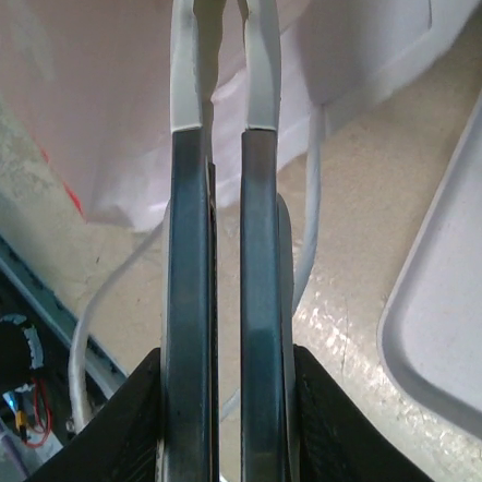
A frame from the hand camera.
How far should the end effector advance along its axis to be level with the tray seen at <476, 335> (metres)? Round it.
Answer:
0.08
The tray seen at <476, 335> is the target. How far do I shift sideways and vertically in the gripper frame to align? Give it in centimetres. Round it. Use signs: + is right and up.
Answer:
12, -6
